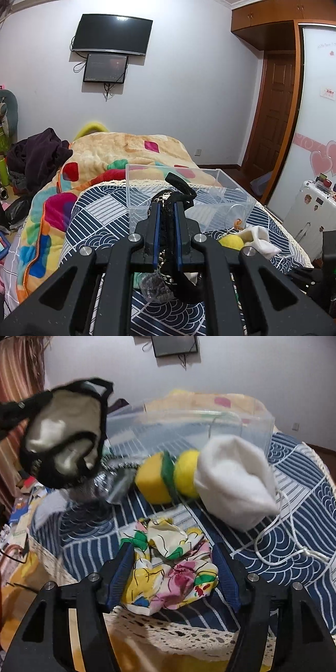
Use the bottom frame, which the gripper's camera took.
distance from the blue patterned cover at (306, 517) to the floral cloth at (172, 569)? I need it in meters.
0.134

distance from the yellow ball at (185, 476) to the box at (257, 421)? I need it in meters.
0.101

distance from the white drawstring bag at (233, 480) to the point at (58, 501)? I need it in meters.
0.221

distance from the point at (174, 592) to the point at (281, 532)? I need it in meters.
0.098

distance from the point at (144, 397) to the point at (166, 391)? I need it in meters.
0.232

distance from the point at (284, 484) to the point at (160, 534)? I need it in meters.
0.148

